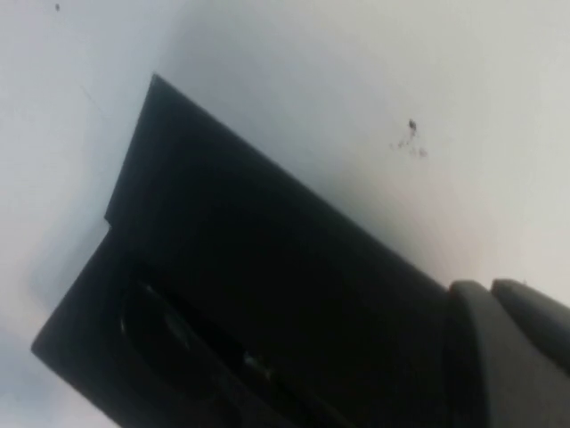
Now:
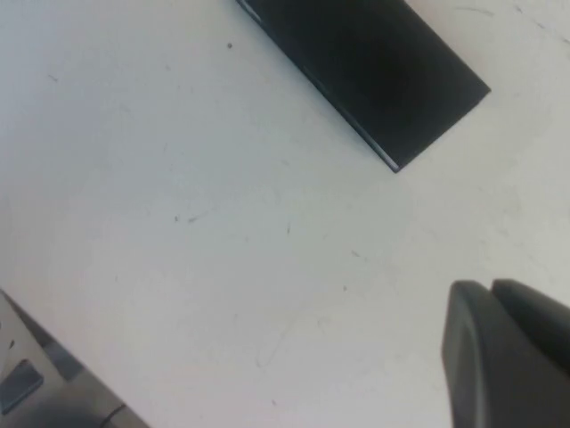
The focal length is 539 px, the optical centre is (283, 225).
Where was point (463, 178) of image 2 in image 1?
out of view
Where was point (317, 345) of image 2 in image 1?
out of view
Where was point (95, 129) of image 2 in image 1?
out of view
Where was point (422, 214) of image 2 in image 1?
out of view
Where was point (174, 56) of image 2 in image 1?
out of view
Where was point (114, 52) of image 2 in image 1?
out of view
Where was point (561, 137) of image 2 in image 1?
out of view
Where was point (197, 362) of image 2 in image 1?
out of view
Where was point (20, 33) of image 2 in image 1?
out of view
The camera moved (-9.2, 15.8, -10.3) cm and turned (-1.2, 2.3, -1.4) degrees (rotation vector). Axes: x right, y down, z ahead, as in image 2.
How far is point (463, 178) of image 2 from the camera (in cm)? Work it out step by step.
Same point in image 1: out of view, so can't triangulate
Depth by eye ≈ 32.2 cm
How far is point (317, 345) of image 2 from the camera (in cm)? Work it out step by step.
Same point in image 1: out of view, so can't triangulate
Depth by eye ≈ 33.1 cm
